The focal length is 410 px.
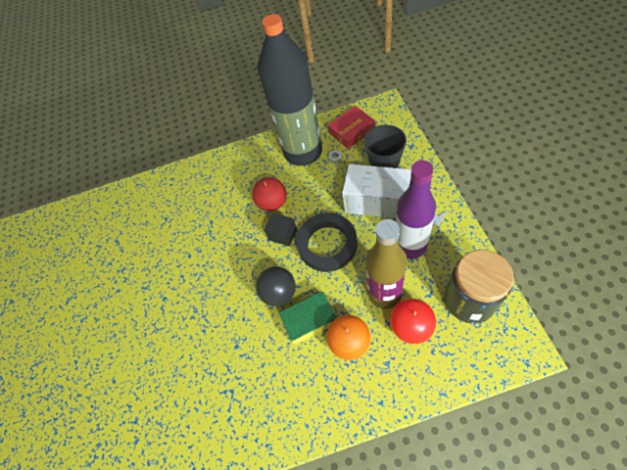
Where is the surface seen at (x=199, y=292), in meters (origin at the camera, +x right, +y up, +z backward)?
(-0.217, -0.109, -0.782)

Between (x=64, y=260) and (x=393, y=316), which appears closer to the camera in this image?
(x=393, y=316)

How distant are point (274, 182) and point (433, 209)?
31.9cm

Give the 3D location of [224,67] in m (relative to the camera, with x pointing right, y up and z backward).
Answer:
(-0.459, 0.870, -2.132)

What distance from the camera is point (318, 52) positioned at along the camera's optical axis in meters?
2.09

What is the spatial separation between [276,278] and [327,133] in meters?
0.39

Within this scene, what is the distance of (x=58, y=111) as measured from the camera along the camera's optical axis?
2.14 meters

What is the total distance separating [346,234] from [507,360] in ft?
1.11

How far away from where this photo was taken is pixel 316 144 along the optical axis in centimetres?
86.2

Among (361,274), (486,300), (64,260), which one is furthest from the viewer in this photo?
(64,260)

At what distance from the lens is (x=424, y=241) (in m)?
0.70

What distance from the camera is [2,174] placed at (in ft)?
6.47

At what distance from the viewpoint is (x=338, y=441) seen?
62.9 centimetres

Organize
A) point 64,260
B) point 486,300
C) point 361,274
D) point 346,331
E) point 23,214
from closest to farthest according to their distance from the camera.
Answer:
point 486,300
point 346,331
point 361,274
point 64,260
point 23,214

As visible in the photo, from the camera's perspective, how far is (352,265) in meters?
0.77

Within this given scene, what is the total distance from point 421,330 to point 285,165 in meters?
0.46

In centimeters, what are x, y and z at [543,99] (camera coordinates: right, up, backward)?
(97.5, 57.6, -174.6)

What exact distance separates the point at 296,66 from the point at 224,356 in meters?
0.51

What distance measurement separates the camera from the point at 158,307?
0.78m

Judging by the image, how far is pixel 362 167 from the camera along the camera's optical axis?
0.78 meters

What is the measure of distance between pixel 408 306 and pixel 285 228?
0.27 meters

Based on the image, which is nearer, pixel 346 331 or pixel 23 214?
pixel 346 331
